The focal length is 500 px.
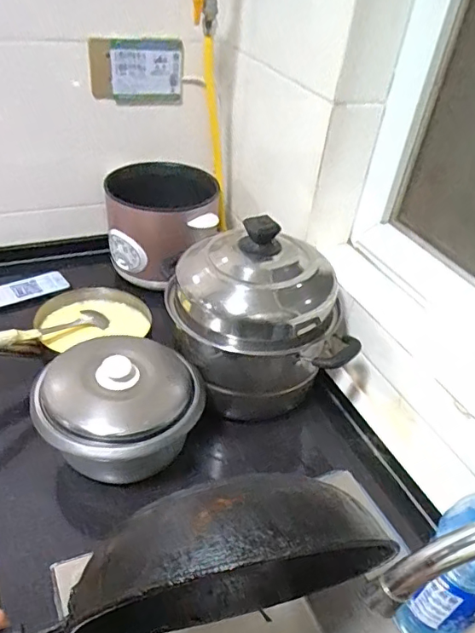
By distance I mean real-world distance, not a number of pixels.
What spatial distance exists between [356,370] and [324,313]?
14.9 centimetres

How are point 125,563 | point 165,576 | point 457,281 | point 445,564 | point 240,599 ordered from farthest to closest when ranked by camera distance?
point 457,281, point 240,599, point 125,563, point 165,576, point 445,564

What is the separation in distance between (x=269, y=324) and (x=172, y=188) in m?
0.57

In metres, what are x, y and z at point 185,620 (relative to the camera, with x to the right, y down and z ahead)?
(-0.063, 0.371, 0.545)

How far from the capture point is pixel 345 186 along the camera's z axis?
2.904 ft

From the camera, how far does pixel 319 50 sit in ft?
3.49

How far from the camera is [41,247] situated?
44.26 inches

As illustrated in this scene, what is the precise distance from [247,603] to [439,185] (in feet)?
2.16

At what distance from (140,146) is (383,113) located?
60.4 cm

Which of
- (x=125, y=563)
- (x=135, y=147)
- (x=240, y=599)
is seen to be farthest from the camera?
(x=135, y=147)

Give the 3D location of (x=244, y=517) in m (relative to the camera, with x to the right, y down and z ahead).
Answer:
(0.005, 0.153, 0.356)

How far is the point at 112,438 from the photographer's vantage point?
60.6 centimetres

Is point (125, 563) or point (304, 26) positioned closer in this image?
point (125, 563)

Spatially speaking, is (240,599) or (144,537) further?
(240,599)

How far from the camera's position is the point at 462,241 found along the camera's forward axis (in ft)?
2.58

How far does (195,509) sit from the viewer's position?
0.37 metres

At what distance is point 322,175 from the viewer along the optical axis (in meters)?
0.86

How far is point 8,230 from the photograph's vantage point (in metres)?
1.08

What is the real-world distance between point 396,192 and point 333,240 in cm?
12.7

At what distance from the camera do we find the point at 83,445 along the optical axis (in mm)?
595

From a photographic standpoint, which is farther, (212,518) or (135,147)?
(135,147)

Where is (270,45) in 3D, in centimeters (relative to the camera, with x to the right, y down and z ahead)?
(5.8, -47.3, 103.3)

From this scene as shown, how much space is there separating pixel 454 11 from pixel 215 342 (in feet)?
1.66
